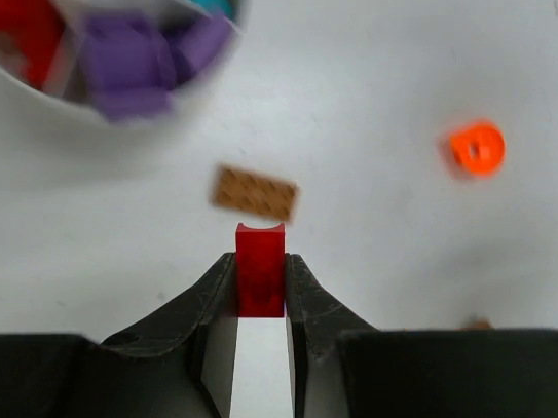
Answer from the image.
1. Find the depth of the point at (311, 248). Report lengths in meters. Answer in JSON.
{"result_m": 0.334}
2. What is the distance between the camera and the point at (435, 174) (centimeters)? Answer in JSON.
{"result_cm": 36.3}
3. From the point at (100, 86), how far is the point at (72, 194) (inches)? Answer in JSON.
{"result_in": 5.7}
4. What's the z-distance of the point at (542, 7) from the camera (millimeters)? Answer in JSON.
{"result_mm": 387}
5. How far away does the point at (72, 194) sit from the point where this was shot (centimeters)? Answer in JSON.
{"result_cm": 28.4}
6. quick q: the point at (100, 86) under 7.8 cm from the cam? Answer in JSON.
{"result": false}
